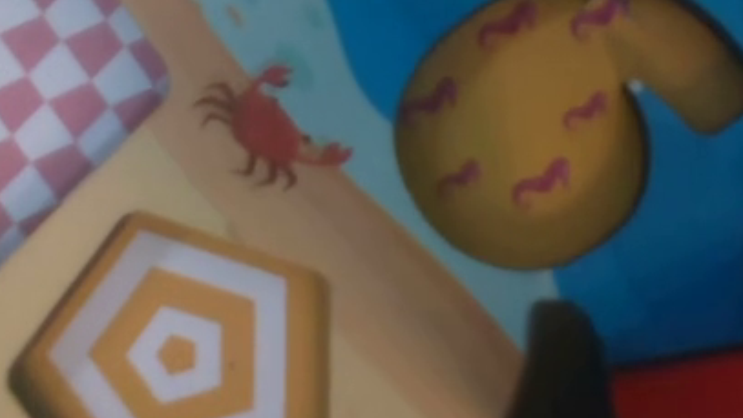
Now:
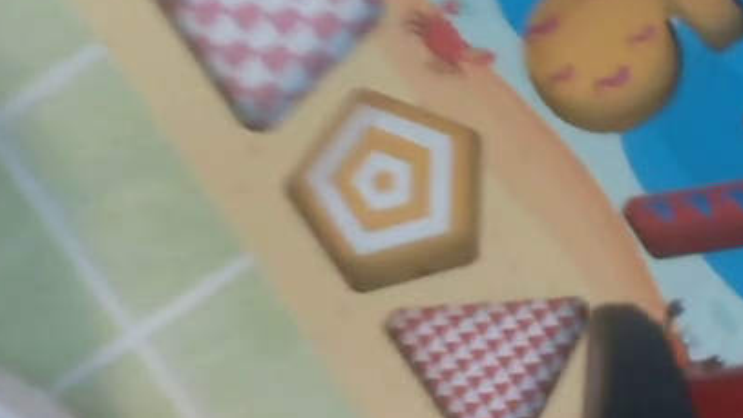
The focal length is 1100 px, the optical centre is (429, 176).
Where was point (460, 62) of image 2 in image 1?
[294, 164]
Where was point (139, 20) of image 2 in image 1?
out of view
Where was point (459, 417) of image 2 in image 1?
out of view
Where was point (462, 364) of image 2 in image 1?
out of view
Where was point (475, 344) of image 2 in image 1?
out of view
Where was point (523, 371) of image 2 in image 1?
out of view
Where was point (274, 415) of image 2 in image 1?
out of view
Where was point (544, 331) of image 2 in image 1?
out of view
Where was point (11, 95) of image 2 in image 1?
out of view
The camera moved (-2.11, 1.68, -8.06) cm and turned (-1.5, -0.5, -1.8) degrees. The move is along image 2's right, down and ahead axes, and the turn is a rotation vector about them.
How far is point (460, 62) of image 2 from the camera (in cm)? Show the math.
Same point in image 1: (294, 164)
Lens distortion: small
Corrected for the turn = (294, 164) rotated by (1.5, 0.5, 1.8) degrees = (305, 131)
Parallax in x = 305 - 460 = -155 px
Pixels from centre = 305 - 429 = -124 px
Depth = (focal length * move right - pixels from centre * move ahead) / parallax = (1100 * (-2.11) - (-124) * (-8.06)) / (-155) = (-2321 - 999.44) / (-155) = -3320.44 / (-155) = 21.4 cm
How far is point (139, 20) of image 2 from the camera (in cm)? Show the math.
Same point in image 1: out of view, so can't triangulate
Depth: about 22.2 cm
